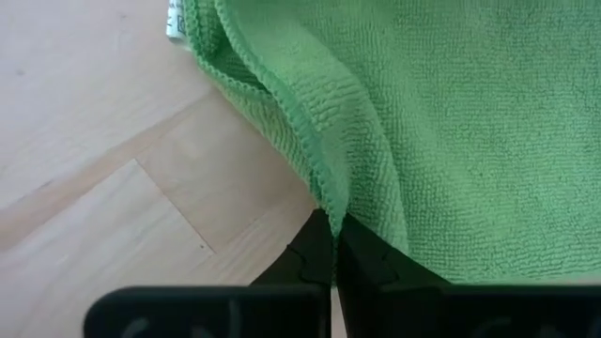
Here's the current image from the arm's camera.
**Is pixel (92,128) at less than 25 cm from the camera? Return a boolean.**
true

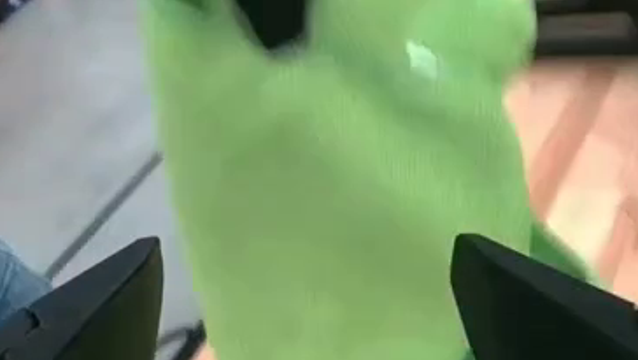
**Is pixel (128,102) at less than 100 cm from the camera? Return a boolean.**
false

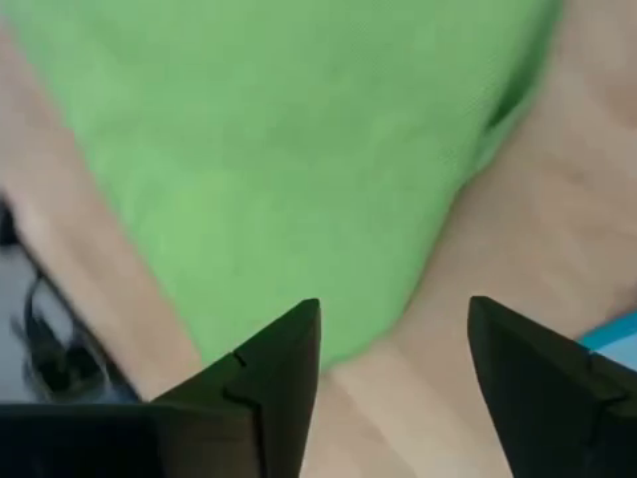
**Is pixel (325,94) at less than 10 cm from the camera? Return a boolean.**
false

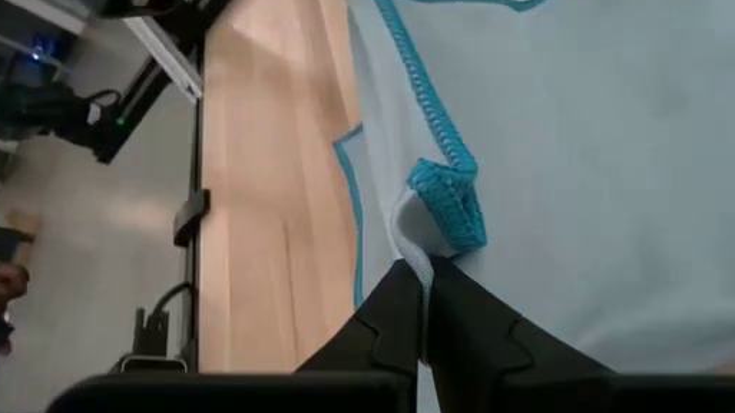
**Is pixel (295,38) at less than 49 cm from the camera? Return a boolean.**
true

